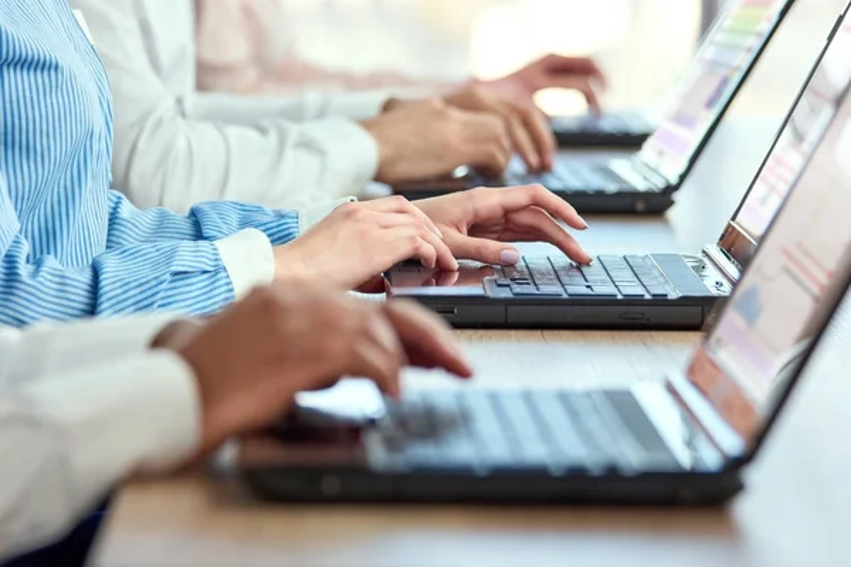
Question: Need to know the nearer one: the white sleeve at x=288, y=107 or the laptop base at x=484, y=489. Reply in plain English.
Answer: Going with the laptop base.

